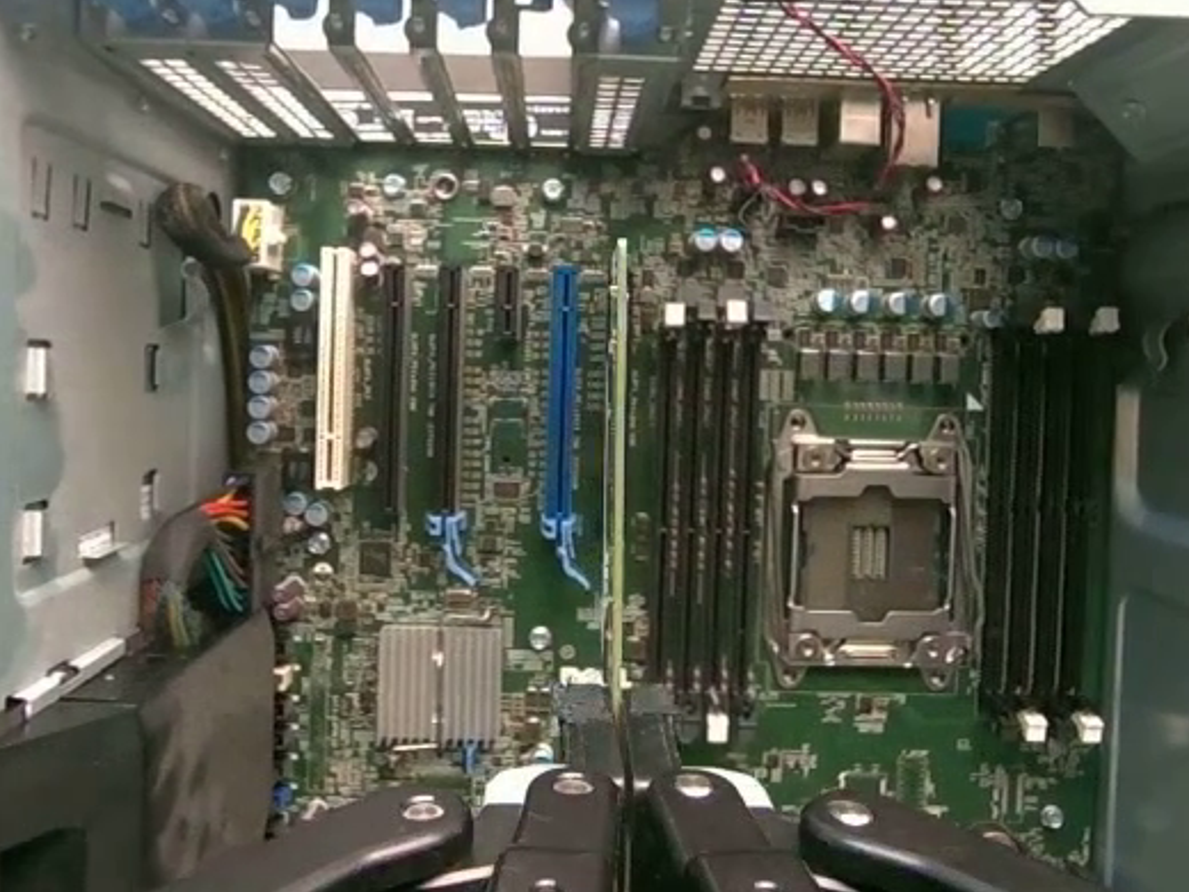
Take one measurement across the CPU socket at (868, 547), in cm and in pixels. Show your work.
Physical span ≈ 8.3 cm
Opposite edges: (867, 665), (870, 441)
Span in pixels = √((870 − 867)² + (665 − 441)²) = 224 px
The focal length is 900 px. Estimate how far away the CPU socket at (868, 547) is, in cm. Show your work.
Depth = focal length × physical span / span in pixels = 900 × 8.3 / 224 = 33.3 cm
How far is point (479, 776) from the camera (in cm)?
33.2
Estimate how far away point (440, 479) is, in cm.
32.4
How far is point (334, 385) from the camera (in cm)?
31.8
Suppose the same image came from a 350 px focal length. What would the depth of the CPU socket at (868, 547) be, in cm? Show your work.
Depth = focal length × physical span / span in pixels = 350 × 8.3 / 224 = 13.0 cm
